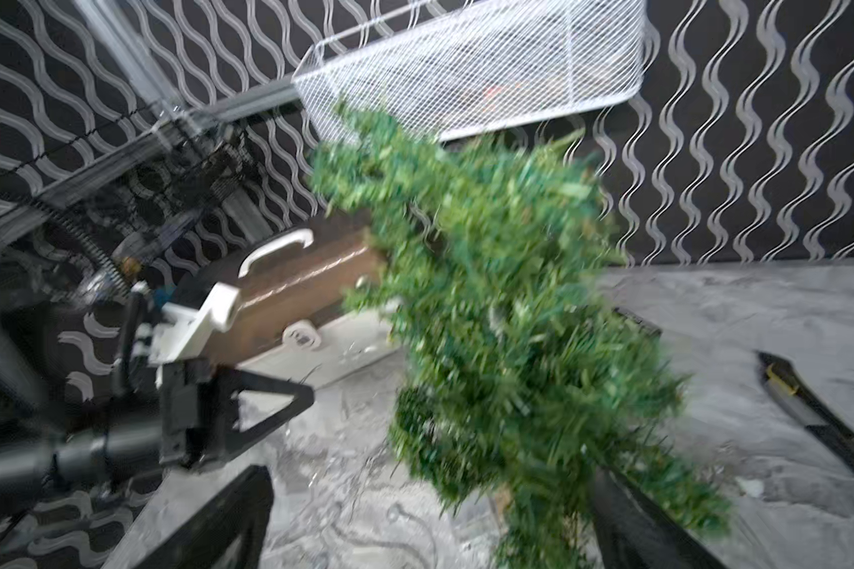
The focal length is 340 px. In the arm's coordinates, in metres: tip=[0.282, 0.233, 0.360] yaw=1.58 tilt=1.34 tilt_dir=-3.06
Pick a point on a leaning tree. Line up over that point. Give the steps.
Leaning tree: pixel (490, 292)
Going straight down, the gripper lands: below the image
Error right in the image ≈ 0.022 m
Error up in the image ≈ 0.090 m
Image right, in the arm's axes = (cos(yaw), sin(yaw)) = (cos(1.58), sin(1.58)) = (-0.009, 1.000)
Image up, in the arm's axes = (-sin(yaw), cos(yaw)) = (-1.000, -0.009)
Move = error right × image right + error up × image up = 0.022 × (-0.009, 1.000) + 0.090 × (-1.000, -0.009) = (-0.090, 0.021) m
Goal = tip + move = (0.282, 0.233) + (-0.090, 0.021) = (0.192, 0.254) m
Distance to move = √((-0.090)² + 0.021²) = 0.092 m
Already lined up (within 0.02 m)? 0.092 ≥ 0.02, so no
